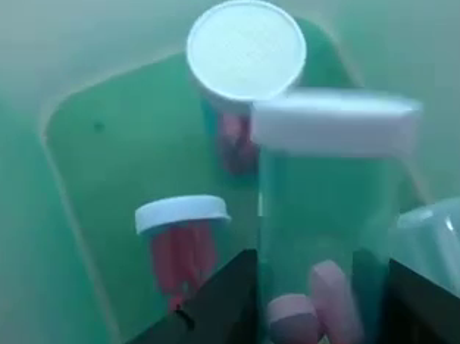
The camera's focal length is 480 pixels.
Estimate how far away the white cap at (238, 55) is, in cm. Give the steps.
Actual span: about 2.8 cm
Endpoints: (197, 81), (294, 21)
Span in the image = sqrt((294 - 197)^2 + (81 - 21)^2) = 114 px
Depth = focal length * actual span / span in the image = 480 * 2.8 / 114 = 11.8 cm
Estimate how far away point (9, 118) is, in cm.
16.6
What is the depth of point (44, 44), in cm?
17.9
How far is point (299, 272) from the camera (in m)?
0.088
